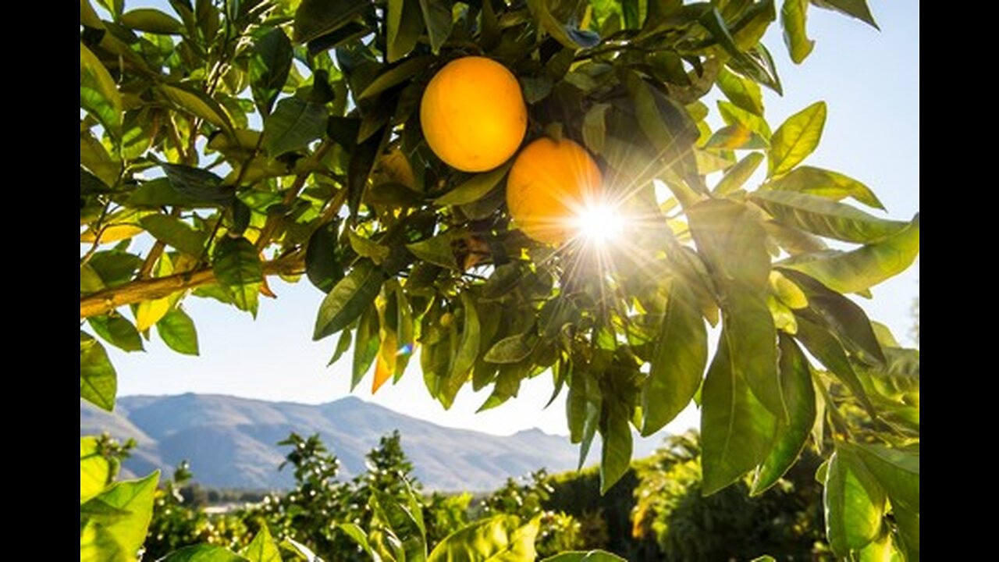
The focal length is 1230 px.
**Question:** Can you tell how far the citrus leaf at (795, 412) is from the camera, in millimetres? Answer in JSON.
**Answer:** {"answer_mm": 757}

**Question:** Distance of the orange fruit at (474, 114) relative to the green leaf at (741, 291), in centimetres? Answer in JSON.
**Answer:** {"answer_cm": 20.1}

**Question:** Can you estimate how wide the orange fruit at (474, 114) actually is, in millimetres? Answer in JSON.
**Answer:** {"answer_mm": 74}

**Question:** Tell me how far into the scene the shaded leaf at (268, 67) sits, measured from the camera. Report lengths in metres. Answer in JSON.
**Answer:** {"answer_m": 0.963}

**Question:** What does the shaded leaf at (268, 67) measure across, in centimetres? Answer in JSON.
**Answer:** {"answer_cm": 3.2}

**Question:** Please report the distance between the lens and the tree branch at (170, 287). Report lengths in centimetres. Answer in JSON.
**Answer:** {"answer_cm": 97.0}

